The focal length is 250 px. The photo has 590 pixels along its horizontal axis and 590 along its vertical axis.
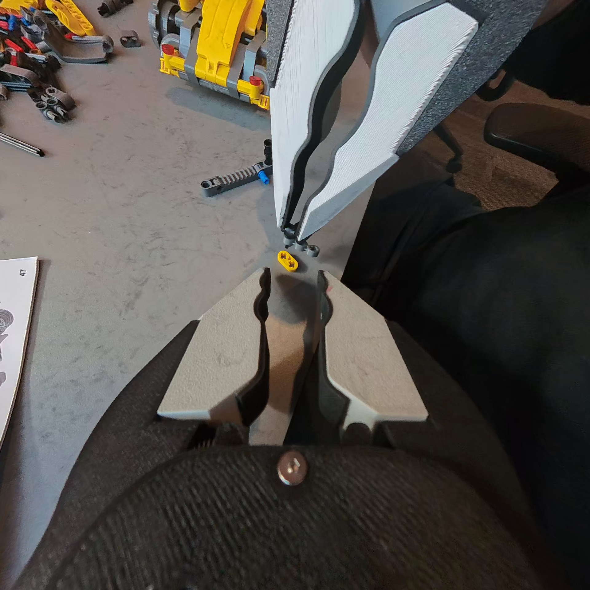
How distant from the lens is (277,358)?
14.2cm

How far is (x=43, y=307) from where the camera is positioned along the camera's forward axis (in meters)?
0.135

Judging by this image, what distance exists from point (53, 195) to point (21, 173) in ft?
0.092

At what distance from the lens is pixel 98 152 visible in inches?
6.87

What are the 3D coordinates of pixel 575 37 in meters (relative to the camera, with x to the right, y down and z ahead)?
(0.169, -0.155, 0.149)

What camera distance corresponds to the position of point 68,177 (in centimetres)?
16.4

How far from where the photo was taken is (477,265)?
0.176m

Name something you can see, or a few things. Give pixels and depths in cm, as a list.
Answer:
- short grey beam (307,249): 14.6 cm
- grey toothed rack beam (236,180): 17.4 cm
- small yellow two-hole link (288,261): 16.0 cm

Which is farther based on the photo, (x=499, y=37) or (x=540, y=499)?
(x=540, y=499)

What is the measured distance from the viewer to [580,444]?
0.106 metres

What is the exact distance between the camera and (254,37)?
0.178 m

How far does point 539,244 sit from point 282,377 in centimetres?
17.2

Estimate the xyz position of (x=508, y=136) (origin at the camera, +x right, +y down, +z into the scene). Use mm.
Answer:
(264, -196, 306)

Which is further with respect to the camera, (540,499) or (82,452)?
(540,499)

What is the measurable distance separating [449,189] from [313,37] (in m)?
0.295

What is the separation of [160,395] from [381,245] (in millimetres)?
262

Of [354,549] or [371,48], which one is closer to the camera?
[354,549]

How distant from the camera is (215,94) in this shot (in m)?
0.209
